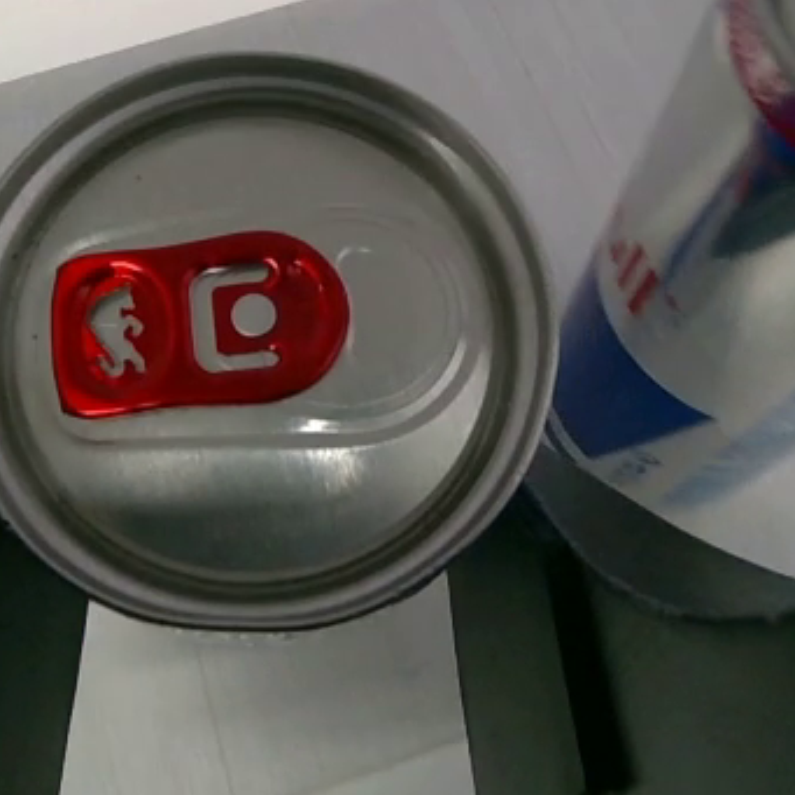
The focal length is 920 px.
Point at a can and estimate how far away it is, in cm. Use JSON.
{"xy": [255, 329], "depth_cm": 7.8}
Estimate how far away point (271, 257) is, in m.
0.079
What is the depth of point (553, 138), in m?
0.243
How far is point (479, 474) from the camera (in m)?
0.078
